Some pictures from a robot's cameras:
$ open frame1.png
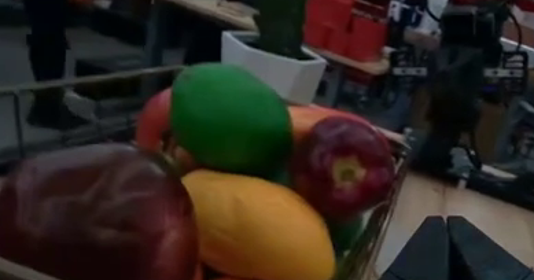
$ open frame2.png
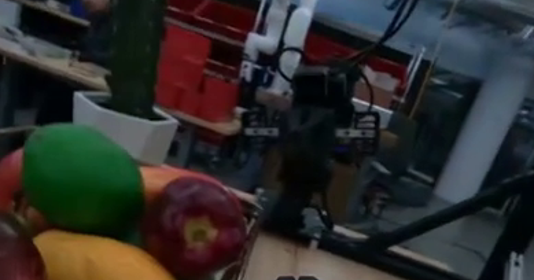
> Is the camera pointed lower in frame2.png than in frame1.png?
no
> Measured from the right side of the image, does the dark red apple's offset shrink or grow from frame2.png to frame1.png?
shrink
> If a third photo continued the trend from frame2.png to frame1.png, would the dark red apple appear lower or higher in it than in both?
higher
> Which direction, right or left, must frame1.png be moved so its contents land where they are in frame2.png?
left
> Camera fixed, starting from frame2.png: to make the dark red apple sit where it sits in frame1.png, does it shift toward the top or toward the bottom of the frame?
toward the top
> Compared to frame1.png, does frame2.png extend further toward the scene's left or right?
right
